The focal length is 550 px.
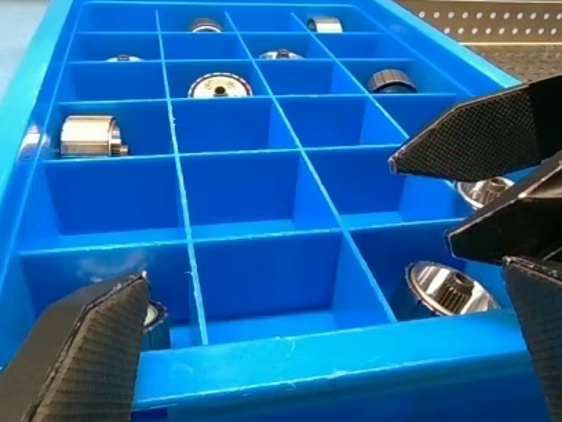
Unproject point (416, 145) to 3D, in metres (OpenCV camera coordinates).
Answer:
(0.043, -0.021, 0.172)

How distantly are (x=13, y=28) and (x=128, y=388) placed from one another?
0.45 metres

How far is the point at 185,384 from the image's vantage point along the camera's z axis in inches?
3.94

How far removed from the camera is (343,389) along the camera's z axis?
106 mm

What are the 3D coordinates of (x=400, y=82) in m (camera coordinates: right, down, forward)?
(0.067, -0.072, 0.301)

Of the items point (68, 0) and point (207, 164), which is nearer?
point (207, 164)

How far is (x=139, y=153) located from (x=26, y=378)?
19.2 cm

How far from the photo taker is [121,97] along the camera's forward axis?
27.6cm

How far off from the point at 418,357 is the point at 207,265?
8.5 centimetres

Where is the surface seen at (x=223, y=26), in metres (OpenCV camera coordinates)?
(-0.040, -0.131, 0.382)

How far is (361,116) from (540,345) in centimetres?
19.7

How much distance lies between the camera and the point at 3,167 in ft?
0.51

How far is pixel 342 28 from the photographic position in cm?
40.7

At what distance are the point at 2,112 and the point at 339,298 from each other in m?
0.14

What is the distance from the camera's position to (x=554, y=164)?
0.11 m

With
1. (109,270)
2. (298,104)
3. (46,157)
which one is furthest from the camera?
(298,104)

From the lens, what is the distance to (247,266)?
181 millimetres

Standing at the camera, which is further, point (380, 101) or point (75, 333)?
point (380, 101)

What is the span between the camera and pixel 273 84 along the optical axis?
30.6cm

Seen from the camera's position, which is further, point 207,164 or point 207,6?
point 207,6

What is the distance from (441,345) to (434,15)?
479 millimetres

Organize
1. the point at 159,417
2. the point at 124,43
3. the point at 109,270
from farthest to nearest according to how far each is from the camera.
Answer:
the point at 124,43, the point at 109,270, the point at 159,417

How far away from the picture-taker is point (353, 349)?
0.362 feet
